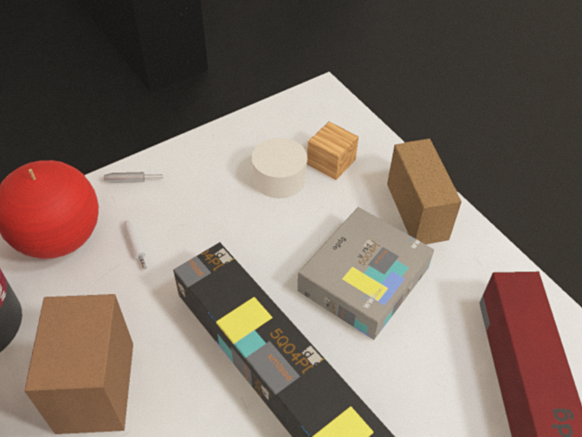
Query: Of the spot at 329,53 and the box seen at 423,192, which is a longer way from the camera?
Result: It would be the spot at 329,53.
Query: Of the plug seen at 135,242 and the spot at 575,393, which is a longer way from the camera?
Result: It would be the plug seen at 135,242.
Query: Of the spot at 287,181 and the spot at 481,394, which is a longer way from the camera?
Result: It would be the spot at 287,181.
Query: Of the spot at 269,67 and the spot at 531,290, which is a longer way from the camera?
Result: It would be the spot at 269,67.
